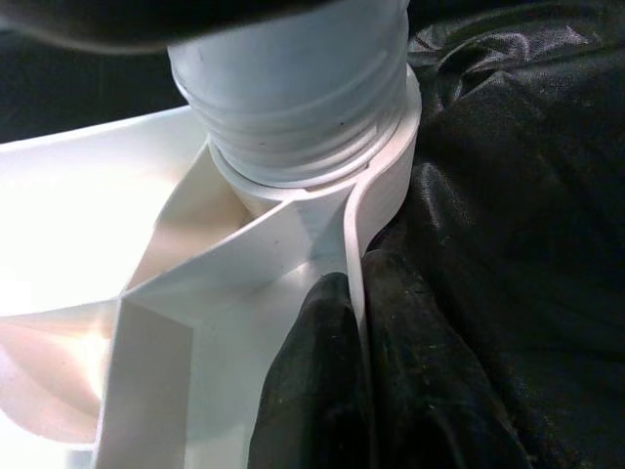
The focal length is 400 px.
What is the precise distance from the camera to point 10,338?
4.57 inches

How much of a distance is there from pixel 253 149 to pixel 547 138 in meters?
0.093

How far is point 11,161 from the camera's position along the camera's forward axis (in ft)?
0.469

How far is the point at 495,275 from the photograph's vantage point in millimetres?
109

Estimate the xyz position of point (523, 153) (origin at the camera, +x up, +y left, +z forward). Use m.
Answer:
(0.025, -0.063, 0.122)

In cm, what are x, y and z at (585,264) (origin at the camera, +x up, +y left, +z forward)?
(-0.8, -7.3, 10.8)

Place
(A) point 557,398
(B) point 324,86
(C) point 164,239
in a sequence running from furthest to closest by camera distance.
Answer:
(C) point 164,239
(A) point 557,398
(B) point 324,86

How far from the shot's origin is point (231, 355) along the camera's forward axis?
0.120 metres

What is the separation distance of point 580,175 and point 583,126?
17 mm

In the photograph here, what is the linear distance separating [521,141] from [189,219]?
106mm

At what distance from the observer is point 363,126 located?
8.5cm

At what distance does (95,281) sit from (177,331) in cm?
4.5

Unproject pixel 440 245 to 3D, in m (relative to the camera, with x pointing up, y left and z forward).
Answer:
(-0.003, -0.035, 0.114)

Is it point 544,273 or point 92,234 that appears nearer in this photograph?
point 544,273

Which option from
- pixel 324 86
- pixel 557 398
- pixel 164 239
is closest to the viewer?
pixel 324 86

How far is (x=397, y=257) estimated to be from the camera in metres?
0.086

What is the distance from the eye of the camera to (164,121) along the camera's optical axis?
5.05 inches

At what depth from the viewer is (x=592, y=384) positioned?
0.305ft

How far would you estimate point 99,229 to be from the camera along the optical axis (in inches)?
5.95

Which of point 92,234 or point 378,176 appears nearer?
point 378,176

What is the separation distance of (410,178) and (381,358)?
6.9 centimetres

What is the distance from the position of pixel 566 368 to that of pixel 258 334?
0.083 meters

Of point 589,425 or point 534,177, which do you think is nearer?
point 589,425
